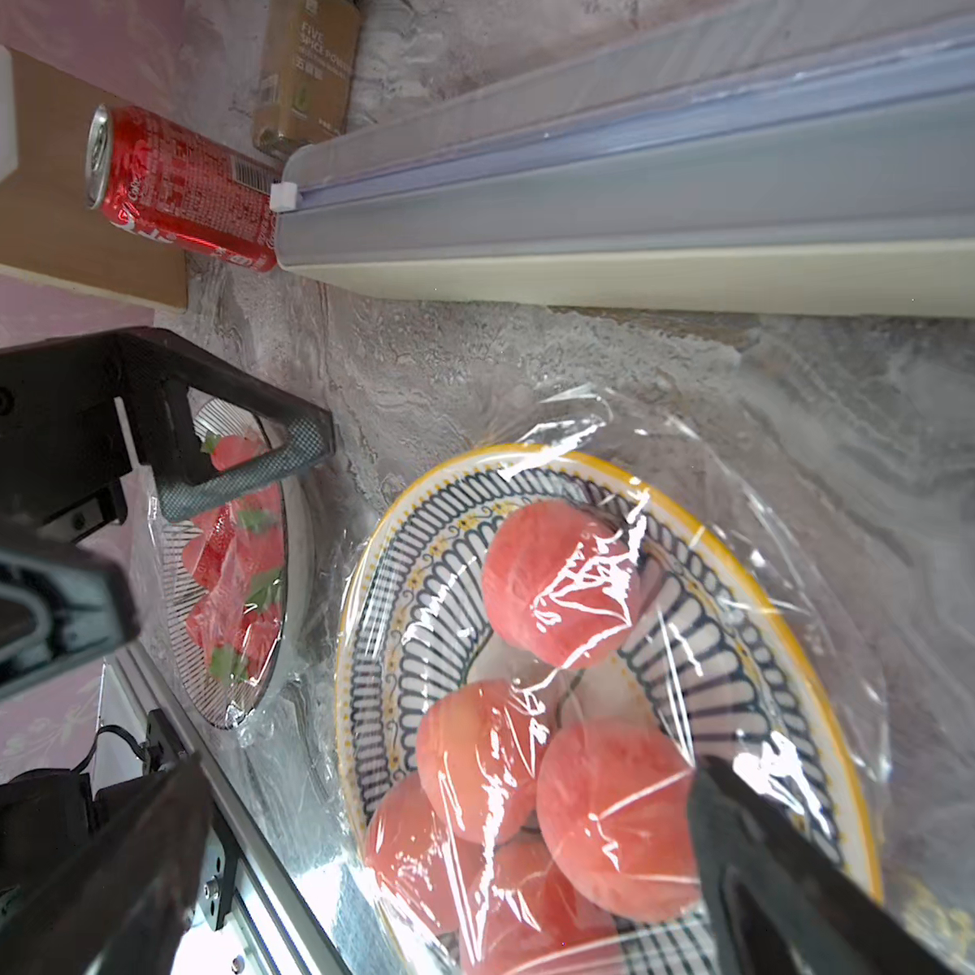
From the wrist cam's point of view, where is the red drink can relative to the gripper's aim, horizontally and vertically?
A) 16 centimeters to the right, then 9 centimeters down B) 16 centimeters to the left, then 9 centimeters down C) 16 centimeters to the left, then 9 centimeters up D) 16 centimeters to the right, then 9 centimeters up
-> C) 16 centimeters to the left, then 9 centimeters up
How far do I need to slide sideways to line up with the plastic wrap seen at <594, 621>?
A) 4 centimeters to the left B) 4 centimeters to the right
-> B) 4 centimeters to the right
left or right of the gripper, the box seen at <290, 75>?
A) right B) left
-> B) left
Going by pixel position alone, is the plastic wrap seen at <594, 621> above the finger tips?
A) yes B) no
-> A) yes
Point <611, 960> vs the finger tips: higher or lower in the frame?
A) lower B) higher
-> A) lower
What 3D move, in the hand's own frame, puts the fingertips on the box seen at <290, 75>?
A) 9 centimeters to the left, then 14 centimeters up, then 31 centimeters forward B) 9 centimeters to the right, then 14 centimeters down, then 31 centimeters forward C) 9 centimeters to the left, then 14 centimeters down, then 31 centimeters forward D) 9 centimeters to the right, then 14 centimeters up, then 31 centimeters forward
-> A) 9 centimeters to the left, then 14 centimeters up, then 31 centimeters forward
